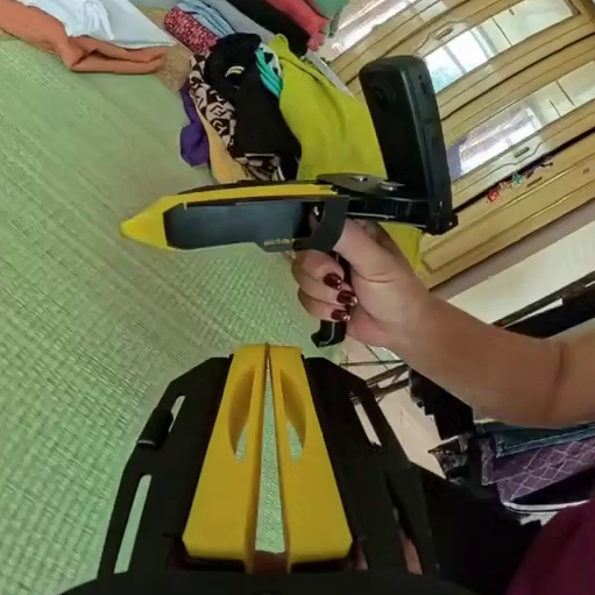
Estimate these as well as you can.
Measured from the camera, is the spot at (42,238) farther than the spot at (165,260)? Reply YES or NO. NO
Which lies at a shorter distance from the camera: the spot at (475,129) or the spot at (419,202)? The spot at (419,202)
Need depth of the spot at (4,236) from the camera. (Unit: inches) Roughly 8.6 inches
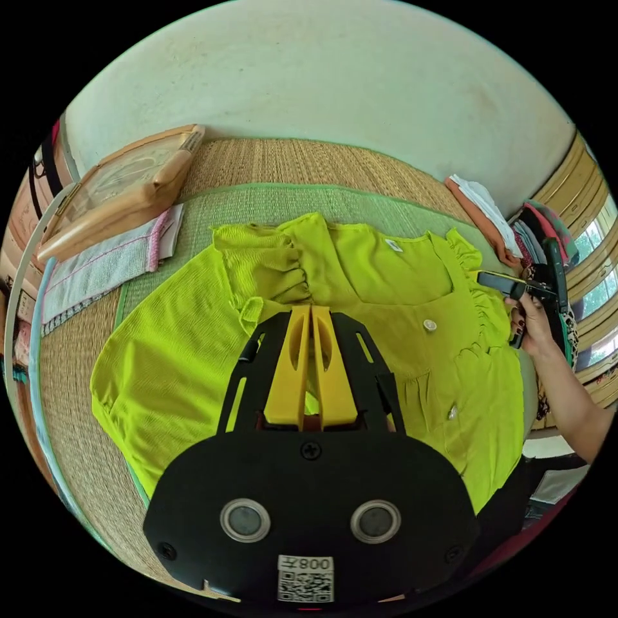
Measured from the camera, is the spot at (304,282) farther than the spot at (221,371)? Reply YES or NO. YES
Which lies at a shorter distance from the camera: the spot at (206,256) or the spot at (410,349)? The spot at (206,256)
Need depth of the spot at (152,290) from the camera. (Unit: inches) Roughly 7.0 inches
